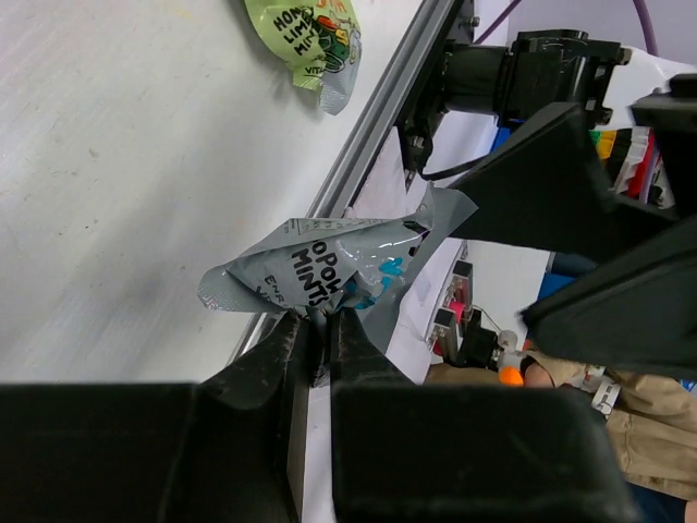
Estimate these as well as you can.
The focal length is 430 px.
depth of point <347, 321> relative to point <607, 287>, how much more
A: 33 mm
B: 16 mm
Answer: A
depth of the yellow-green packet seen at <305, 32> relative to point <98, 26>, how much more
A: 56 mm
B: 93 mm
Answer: A
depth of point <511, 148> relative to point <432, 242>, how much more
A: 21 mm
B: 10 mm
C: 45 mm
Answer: C
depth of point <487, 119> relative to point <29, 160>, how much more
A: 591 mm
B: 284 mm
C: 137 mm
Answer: A
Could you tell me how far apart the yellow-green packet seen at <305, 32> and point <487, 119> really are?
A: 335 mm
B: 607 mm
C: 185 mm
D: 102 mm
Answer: B
